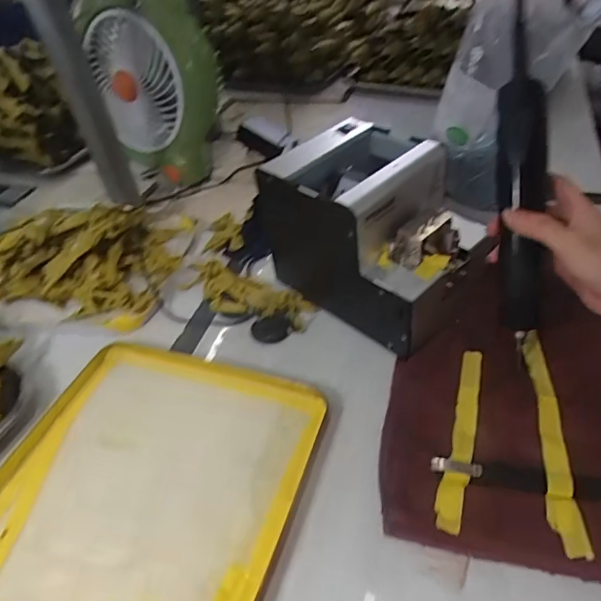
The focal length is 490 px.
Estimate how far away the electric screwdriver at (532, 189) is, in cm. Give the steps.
Edge pixels: (522, 77), (522, 332)
Actual span parallel to the image plane ≈ 21.1 cm
Span in pixels = 332 - 77 = 255 px
Depth = focal length * actual span / span in pixels = 490 * 21.1 / 255 = 40.5 cm
